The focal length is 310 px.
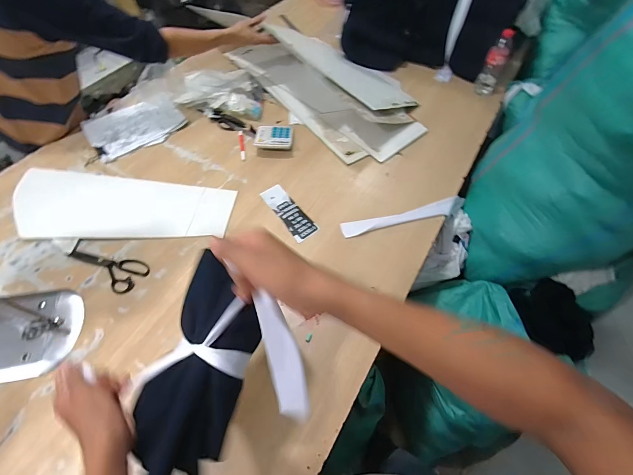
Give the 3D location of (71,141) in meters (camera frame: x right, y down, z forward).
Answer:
(-0.788, -0.310, 1.010)

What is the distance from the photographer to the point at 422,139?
111.2cm

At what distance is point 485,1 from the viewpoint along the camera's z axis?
1329 millimetres

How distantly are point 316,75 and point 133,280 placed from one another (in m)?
0.85

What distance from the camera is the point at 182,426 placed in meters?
0.41

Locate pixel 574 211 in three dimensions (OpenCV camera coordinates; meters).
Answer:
(0.688, -0.070, 0.838)

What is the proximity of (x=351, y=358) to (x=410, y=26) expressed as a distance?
4.474 ft

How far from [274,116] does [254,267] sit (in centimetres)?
96.8

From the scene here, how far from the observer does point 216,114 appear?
1.09 m

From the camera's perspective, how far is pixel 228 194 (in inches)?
36.16

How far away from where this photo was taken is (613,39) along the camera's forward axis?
2.268ft

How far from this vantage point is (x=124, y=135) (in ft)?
3.33

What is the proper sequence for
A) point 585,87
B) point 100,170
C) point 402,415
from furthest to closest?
point 402,415
point 100,170
point 585,87

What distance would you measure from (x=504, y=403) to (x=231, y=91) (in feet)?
3.76

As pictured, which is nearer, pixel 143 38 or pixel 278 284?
pixel 278 284

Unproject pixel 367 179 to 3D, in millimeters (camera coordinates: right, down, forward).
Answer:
(160, -184, 992)

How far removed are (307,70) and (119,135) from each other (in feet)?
2.16

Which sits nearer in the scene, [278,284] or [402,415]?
[278,284]

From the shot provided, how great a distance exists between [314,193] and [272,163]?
18.0 centimetres

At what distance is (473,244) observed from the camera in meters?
1.03

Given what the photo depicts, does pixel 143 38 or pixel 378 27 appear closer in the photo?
pixel 143 38

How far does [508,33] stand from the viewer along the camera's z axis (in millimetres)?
1121

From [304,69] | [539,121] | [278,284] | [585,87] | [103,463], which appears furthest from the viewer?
[304,69]
